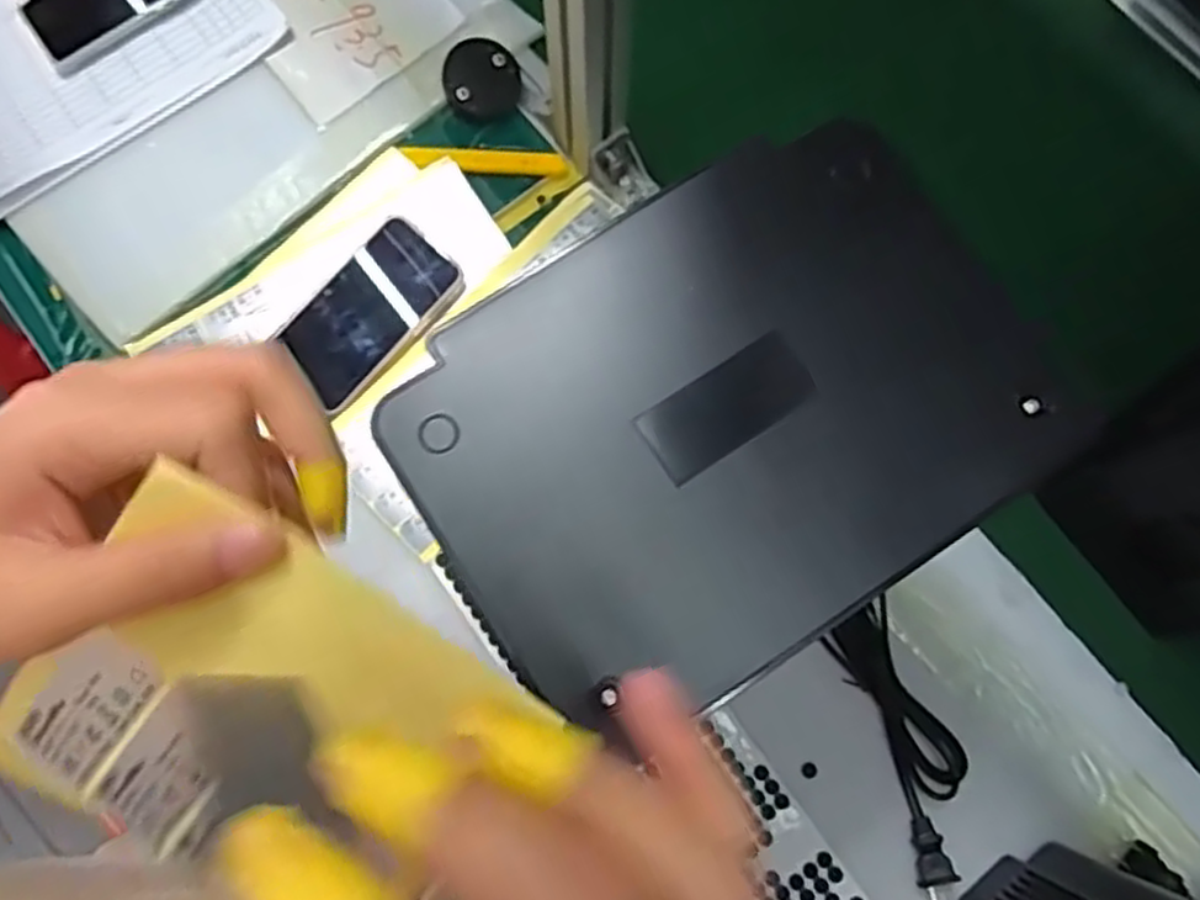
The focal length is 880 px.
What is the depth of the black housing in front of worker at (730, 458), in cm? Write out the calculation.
Edge pixels: (471, 604), (984, 263)
Real span ~ 19.0 cm
Span in pixels = sqrt((984 - 471)**2 + (604 - 263)**2) = 616 px
Distance = focal length * real span / span in pixels = 880 * 19.0 / 616 = 27.1 cm
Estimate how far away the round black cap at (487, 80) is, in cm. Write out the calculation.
Edge pixels: (482, 37), (482, 123)
Real span ~ 6.6 cm
Span in pixels = 123 - 37 = 86 px
Distance = focal length * real span / span in pixels = 880 * 6.6 / 86 = 67.5 cm
